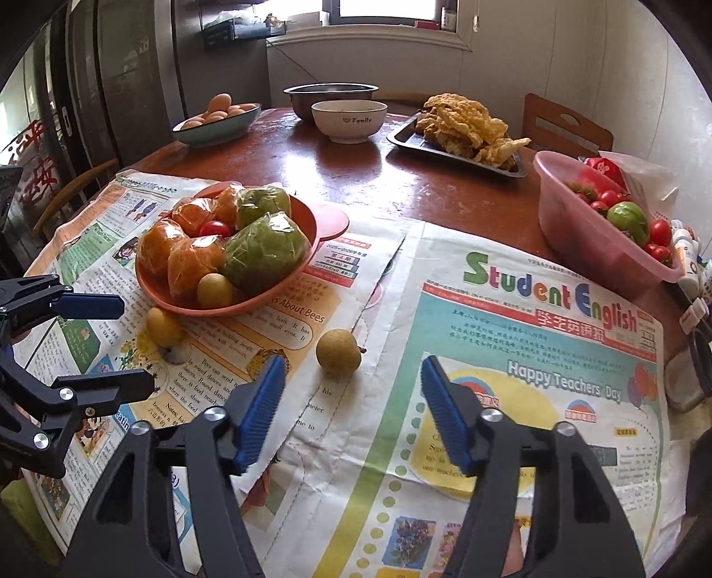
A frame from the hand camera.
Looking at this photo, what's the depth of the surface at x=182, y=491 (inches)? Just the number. 3.5
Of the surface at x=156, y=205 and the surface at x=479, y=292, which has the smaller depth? surface at x=479, y=292
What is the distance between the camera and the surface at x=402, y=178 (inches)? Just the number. 11.4
